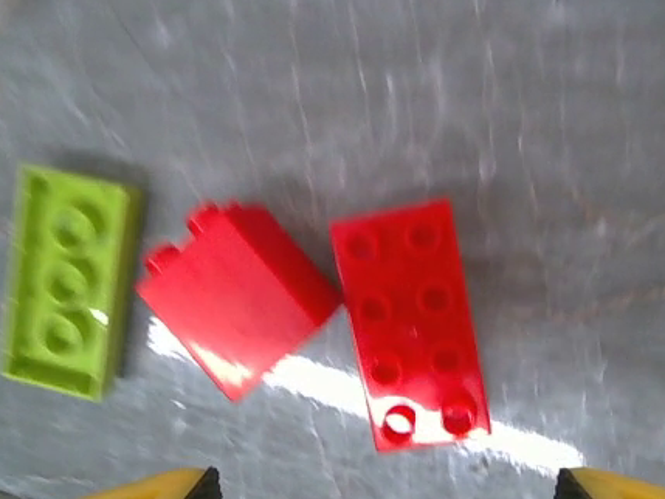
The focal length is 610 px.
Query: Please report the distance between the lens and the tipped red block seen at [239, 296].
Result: Roughly 0.150 meters
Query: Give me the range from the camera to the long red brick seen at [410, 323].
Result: Roughly 0.157 meters
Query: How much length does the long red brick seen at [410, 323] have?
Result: Roughly 0.062 meters
